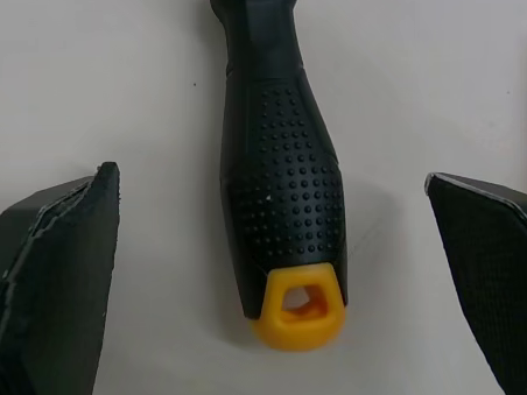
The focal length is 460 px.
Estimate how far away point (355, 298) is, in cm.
10.4
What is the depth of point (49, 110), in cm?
11.2
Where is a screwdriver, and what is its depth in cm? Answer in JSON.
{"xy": [281, 182], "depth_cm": 9.5}
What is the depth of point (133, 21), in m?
0.117
